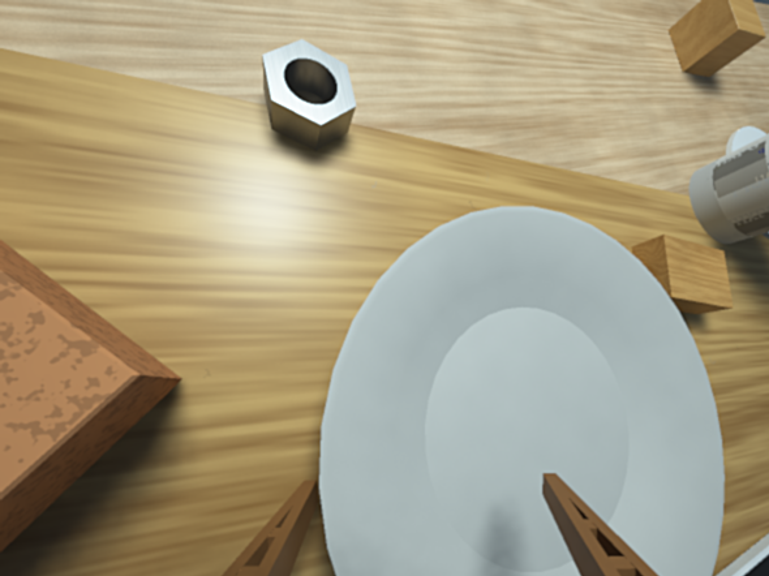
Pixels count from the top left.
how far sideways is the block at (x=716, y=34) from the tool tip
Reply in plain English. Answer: Around 213 millimetres right.
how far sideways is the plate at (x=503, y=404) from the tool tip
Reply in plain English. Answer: Around 34 millimetres right.
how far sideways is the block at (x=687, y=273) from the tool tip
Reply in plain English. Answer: Around 149 millimetres right.
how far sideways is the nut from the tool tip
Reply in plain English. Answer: Around 48 millimetres left.
